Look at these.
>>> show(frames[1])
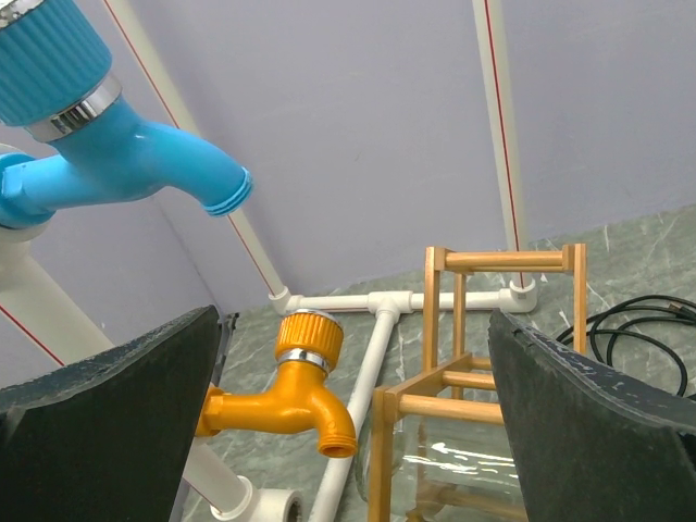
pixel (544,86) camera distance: 611 mm
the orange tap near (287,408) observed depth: 249 mm
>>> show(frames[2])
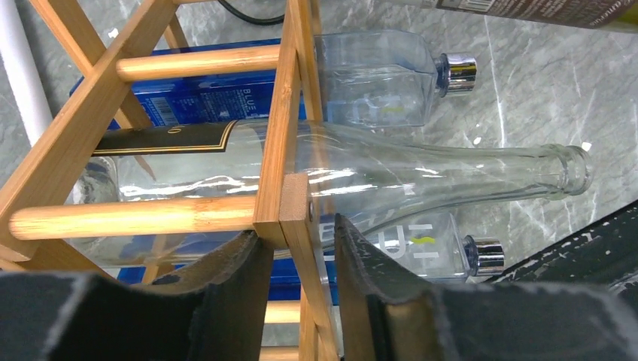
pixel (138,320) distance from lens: 37 mm
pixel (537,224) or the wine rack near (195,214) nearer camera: the wine rack near (195,214)
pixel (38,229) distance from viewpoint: 117 mm
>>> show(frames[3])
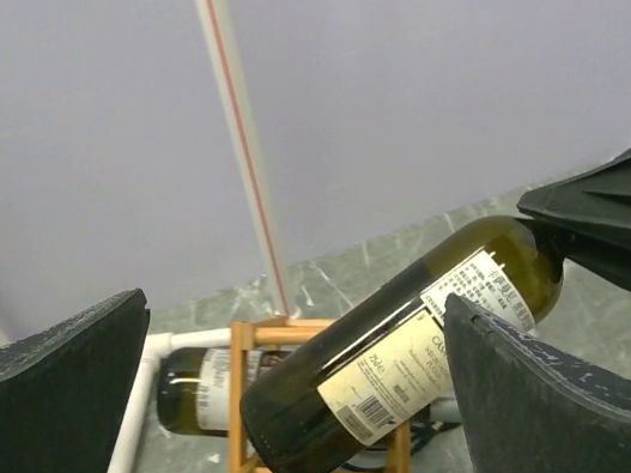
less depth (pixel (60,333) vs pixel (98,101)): pixel (60,333)
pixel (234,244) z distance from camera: 762 mm
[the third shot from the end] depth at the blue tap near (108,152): 146 mm
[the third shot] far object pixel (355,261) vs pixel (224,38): pixel (355,261)
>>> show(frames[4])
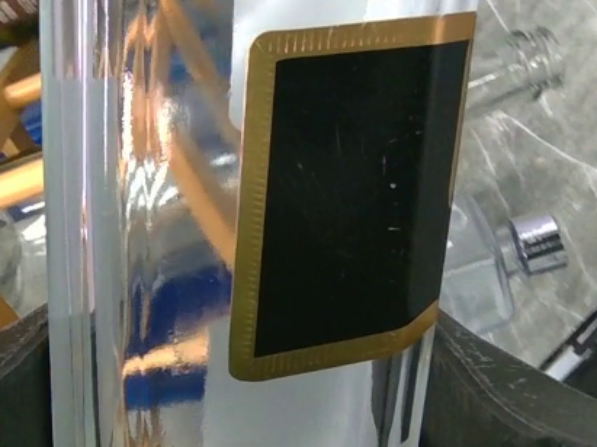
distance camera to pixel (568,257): 411 mm
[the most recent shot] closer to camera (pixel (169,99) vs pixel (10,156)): pixel (169,99)
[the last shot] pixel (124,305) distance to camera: 93 mm
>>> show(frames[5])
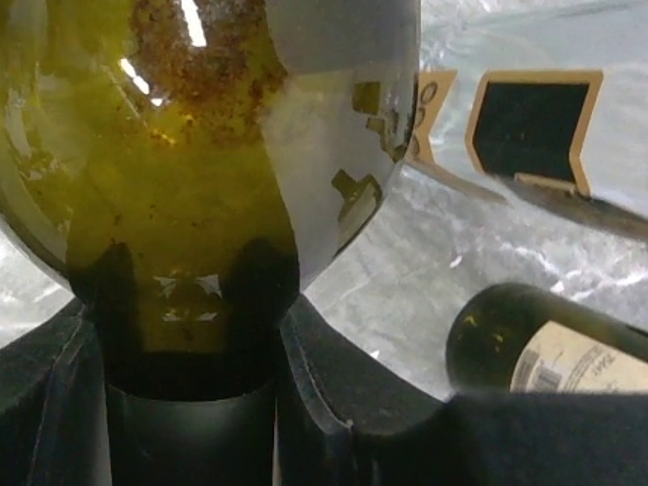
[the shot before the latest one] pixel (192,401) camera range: 95 mm
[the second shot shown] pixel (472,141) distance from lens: 330 mm
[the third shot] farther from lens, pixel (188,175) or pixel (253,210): pixel (188,175)
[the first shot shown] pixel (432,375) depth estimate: 377 mm
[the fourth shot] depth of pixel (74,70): 88 mm
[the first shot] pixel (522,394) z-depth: 115 mm
